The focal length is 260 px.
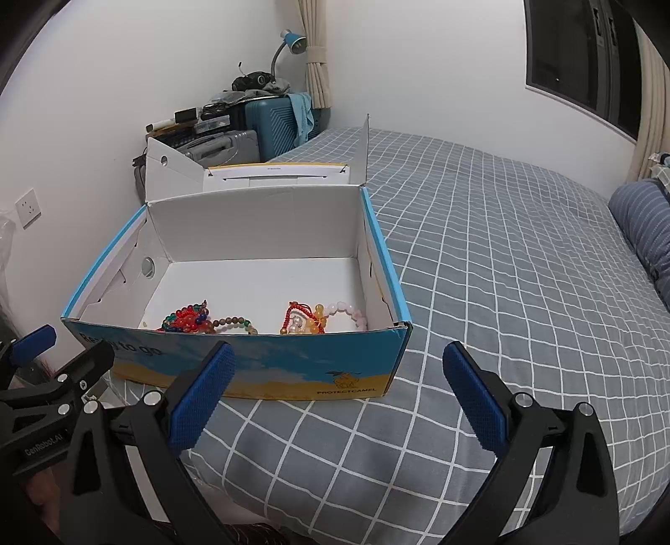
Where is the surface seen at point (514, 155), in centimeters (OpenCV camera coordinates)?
(80.2, -54.7, 91.3)

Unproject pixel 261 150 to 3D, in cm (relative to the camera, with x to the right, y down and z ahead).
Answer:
(-31.9, -48.9, 91.4)

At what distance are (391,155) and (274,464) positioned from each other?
1002 mm

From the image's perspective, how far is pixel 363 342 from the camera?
6.38 inches

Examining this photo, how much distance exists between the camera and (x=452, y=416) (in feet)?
0.68

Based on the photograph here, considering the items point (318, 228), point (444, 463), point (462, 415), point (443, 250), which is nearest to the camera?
point (444, 463)

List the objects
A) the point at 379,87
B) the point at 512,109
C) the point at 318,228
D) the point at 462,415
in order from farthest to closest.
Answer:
the point at 379,87 > the point at 512,109 > the point at 318,228 > the point at 462,415

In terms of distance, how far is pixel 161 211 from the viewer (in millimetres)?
313

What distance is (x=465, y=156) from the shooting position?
0.91m

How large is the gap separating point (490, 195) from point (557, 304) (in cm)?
48.8

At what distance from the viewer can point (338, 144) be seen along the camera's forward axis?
100.8cm

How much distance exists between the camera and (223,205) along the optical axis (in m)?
0.33

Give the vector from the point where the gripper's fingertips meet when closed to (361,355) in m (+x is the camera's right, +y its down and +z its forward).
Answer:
(0.012, 0.021, 0.044)

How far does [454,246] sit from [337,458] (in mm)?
393

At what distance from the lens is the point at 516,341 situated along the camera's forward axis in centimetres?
26.9

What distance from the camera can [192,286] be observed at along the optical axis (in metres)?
0.34

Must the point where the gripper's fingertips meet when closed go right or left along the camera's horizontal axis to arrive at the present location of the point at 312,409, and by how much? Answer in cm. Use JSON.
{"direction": "left", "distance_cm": 2.9}

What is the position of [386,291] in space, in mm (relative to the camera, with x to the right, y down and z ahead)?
(36, 15, 204)

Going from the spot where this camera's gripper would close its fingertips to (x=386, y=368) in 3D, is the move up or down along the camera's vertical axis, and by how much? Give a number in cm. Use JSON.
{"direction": "down", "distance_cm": 3.9}

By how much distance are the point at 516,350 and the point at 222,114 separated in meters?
1.12

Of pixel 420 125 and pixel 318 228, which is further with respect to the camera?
pixel 420 125

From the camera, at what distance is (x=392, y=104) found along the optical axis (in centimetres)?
103.2

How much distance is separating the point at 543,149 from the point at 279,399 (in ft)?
4.43

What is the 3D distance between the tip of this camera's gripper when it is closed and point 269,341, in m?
0.05

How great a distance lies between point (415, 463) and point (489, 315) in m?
0.22

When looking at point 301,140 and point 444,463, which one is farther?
point 301,140
